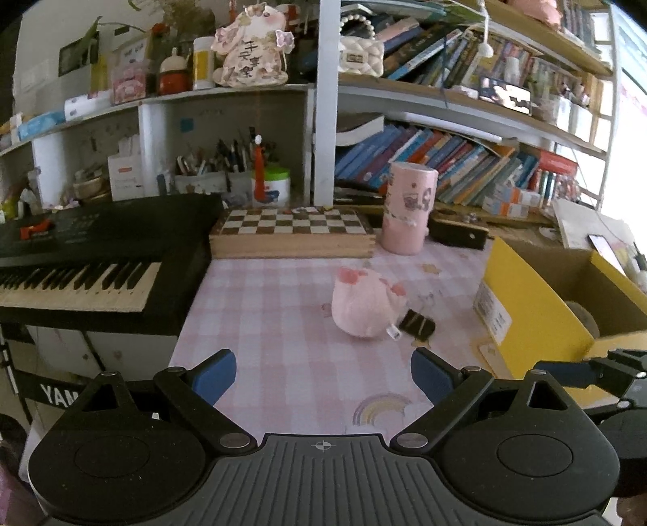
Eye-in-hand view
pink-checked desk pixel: column 283, row 324
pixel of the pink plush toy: column 364, row 308
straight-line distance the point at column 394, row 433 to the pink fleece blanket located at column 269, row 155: Pink fleece blanket not found
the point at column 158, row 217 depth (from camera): 53.7 centimetres
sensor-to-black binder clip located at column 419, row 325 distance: 36.5 centimetres
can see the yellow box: True
